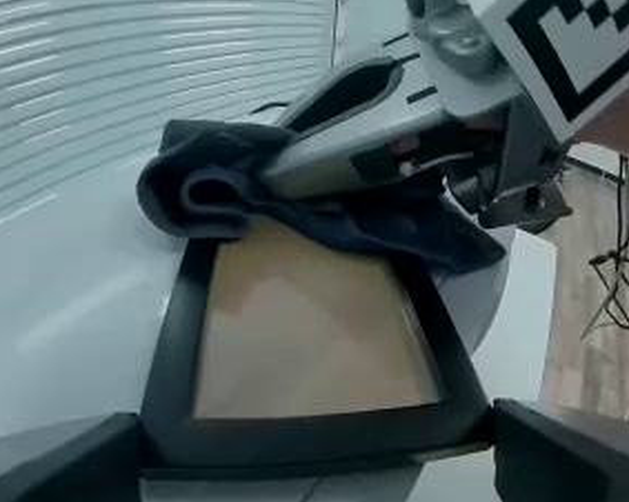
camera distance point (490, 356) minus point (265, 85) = -192 millimeters
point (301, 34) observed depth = 612 millimeters
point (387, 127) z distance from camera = 128 millimeters
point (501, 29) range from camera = 82 millimeters
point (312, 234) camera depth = 165 millimeters
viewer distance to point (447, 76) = 118 millimeters
